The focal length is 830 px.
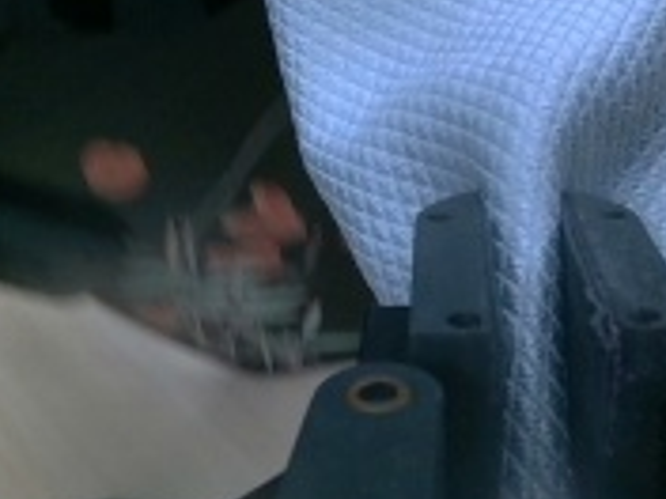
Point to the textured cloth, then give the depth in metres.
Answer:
(501, 47), 0.101 metres

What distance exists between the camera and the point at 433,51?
111mm

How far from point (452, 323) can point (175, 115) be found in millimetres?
141

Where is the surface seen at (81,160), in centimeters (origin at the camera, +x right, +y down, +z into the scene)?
(-6.2, -2.3, 21.7)

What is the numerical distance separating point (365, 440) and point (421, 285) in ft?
0.070

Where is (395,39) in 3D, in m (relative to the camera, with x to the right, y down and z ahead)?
(0.009, -0.030, 0.115)

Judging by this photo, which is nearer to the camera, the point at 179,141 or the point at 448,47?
the point at 448,47

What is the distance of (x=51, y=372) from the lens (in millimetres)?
314

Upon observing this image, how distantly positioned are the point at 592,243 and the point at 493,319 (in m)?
0.014

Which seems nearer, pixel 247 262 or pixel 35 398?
pixel 247 262

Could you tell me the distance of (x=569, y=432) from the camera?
8.7cm

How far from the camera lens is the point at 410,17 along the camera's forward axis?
115 millimetres

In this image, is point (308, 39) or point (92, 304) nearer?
point (308, 39)

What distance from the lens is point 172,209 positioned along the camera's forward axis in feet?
0.762

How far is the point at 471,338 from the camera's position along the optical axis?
73mm

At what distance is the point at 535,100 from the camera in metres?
0.091

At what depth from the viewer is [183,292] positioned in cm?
26.5

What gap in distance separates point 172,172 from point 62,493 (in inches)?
5.33
